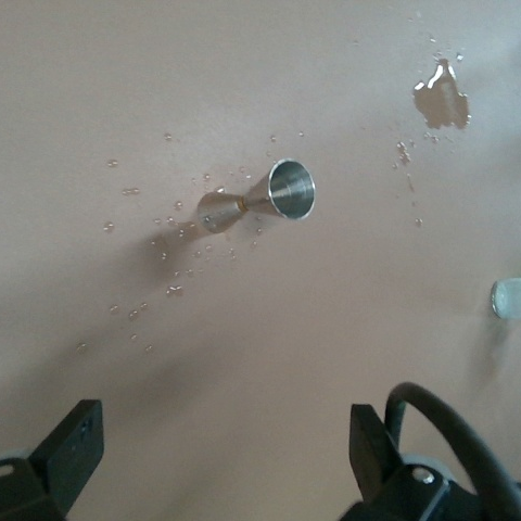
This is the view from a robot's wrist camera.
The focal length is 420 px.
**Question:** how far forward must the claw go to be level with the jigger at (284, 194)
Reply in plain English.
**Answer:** Depth-wise, along the approach, the jigger at (284, 194) lies in front of the fingers by 0.194 metres.

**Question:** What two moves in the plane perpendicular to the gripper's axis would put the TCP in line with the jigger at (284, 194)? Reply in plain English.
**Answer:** To line the gripper up with the jigger at (284, 194) in its own frame, it should move 0.036 metres right and 0.104 metres up.

